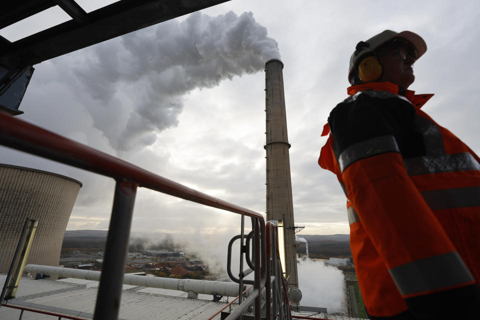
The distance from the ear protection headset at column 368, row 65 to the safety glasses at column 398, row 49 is 0.123 meters.
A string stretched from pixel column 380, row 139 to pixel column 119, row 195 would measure 0.555 meters.
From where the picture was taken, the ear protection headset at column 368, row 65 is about 0.804 meters away.
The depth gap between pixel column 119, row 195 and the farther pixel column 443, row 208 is 0.120 meters.
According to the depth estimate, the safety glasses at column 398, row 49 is 0.822 meters from the camera.
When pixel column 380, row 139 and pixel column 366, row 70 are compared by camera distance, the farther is pixel column 366, row 70.
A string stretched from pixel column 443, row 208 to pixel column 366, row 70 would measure 0.457 meters.
